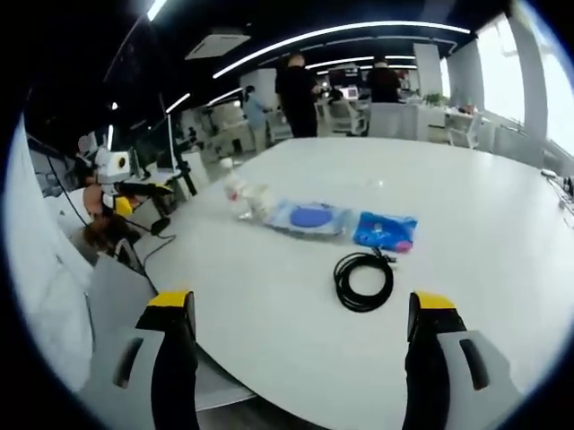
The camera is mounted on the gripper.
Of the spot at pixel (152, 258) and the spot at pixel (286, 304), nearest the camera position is the spot at pixel (286, 304).
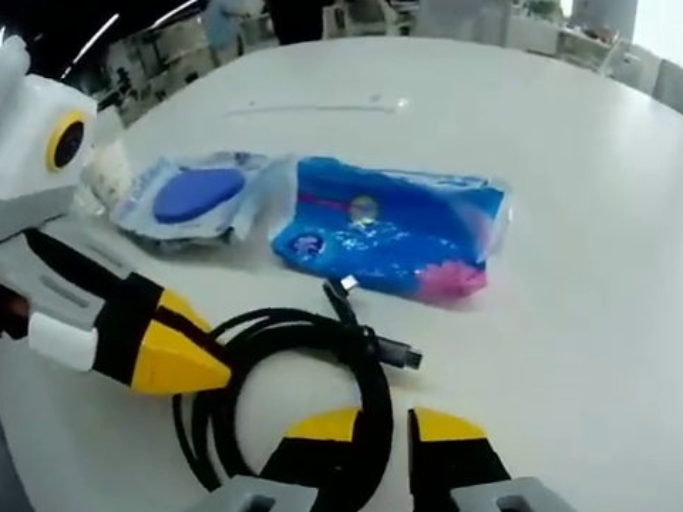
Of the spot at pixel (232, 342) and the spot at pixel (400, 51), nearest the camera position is the spot at pixel (232, 342).
